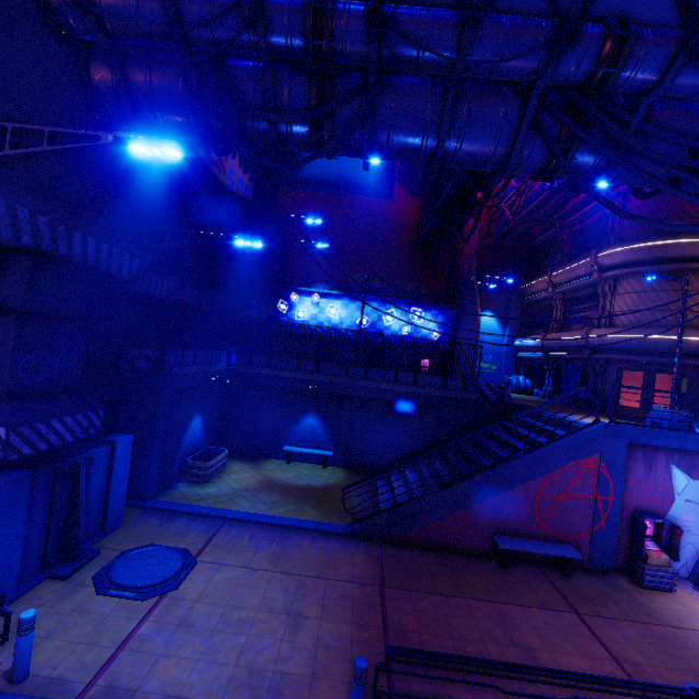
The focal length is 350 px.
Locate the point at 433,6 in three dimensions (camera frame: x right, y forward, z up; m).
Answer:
(1.49, 6.27, 6.08)

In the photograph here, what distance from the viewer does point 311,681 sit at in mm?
6272

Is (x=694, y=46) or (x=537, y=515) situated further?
(x=537, y=515)

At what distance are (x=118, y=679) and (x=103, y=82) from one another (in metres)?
11.1

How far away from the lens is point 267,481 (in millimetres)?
14977

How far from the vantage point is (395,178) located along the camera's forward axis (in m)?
25.2

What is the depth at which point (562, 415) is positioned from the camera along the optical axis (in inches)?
617

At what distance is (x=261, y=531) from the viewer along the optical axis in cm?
1108

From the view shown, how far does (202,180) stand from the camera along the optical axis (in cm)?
1438

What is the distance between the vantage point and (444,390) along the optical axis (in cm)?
1776

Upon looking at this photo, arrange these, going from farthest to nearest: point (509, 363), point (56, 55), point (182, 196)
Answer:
point (509, 363)
point (182, 196)
point (56, 55)

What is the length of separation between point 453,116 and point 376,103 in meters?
1.55

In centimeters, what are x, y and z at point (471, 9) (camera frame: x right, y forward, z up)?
(191, 554, 533)

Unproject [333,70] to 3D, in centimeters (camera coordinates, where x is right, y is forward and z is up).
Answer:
(-31, 680, 537)

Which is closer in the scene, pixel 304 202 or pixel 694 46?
pixel 694 46

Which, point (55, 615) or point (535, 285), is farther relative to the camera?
point (535, 285)

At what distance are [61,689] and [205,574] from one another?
3293 millimetres

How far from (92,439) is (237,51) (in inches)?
389

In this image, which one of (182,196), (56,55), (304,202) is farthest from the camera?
(304,202)

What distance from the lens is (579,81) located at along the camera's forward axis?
248 inches

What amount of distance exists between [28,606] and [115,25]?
11321 mm

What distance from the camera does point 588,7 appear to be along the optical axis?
5404mm

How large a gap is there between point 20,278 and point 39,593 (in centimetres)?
670
